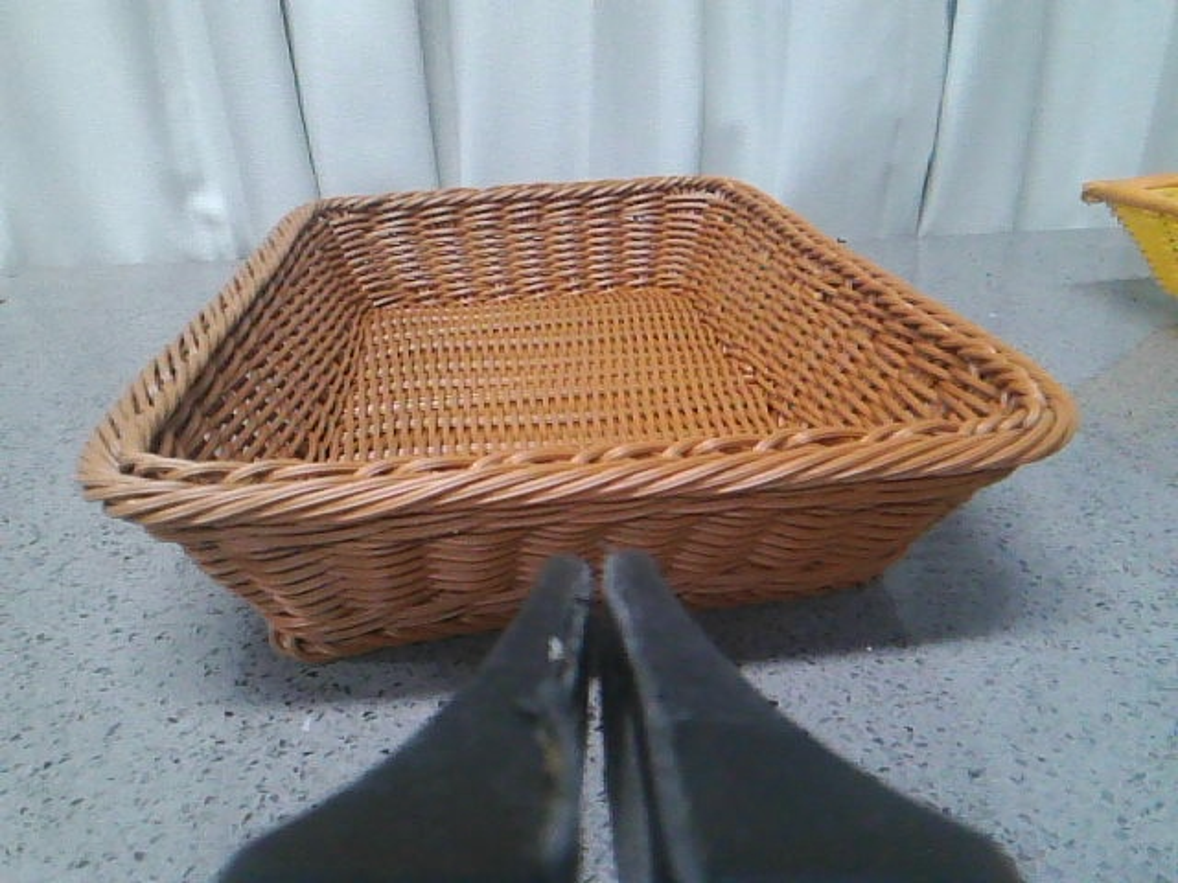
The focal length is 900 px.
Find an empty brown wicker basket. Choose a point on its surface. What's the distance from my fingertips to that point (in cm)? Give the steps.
Where the fingertips would meet: at (587, 662), depth ~ 11.6 cm
Empty brown wicker basket: at (554, 470), depth ~ 19.9 cm
Ahead = object depth - fingertip depth = 19.9 - 11.6 = 8.3 cm
Right of the fingertips ~ -0.7 cm
Down from the fingertips ~ -1.9 cm
Total distance = sqrt(ahead**2 + right**2 + down**2) = sqrt(8.3**2 + (-0.7)**2 + (-1.9)**2) = 8.5 cm
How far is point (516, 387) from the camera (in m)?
0.385
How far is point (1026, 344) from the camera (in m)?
0.461
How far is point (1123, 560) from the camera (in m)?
0.283
